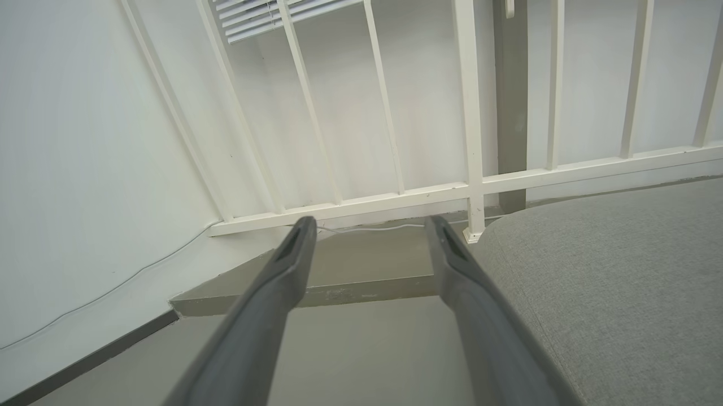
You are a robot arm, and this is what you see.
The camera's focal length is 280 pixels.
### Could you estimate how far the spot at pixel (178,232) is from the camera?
About 0.849 metres.

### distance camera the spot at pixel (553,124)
About 0.654 metres.

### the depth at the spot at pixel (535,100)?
About 0.796 metres.

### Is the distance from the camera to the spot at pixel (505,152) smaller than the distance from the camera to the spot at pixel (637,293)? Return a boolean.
False

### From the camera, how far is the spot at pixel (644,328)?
About 0.214 metres.

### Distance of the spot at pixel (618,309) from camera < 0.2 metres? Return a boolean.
False

